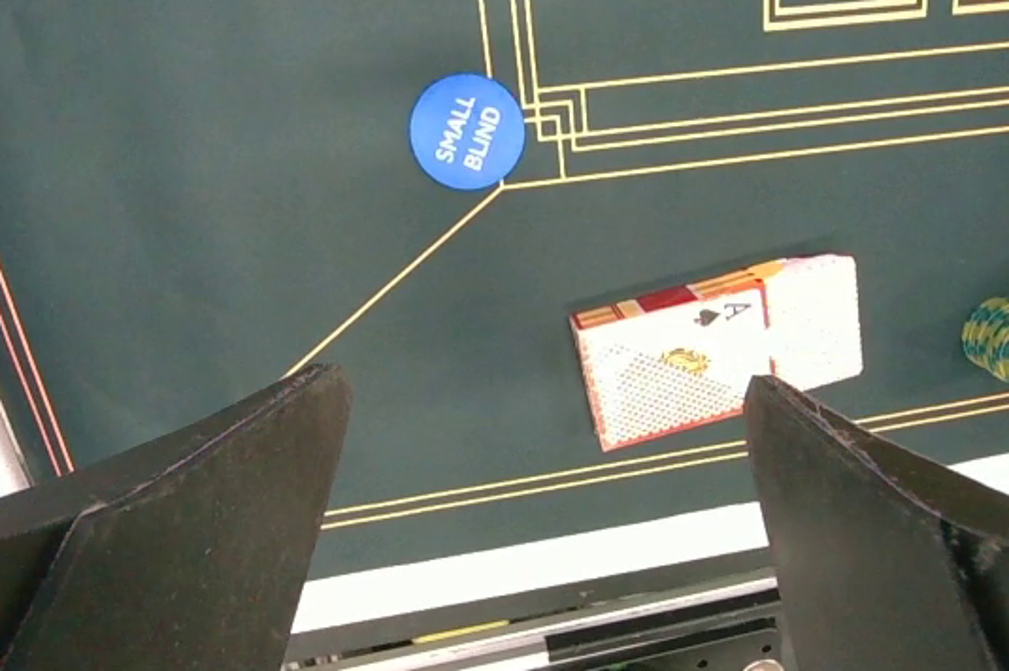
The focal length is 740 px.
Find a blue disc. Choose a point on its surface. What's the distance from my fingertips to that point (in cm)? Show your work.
Where the fingertips would meet: at (542, 387), depth ~ 14.9 cm
Blue disc: at (466, 129), depth ~ 31.3 cm
Ahead = object depth - fingertip depth = 31.3 - 14.9 = 16.4 cm
Right of the fingertips ~ -3.8 cm
Down from the fingertips ~ -9.0 cm
Total distance = sqrt(ahead**2 + right**2 + down**2) = sqrt(16.4**2 + (-3.8)**2 + (-9.0)**2) = 19.1 cm
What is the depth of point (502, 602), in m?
0.406
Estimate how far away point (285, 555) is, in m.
0.120
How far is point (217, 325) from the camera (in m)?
0.326
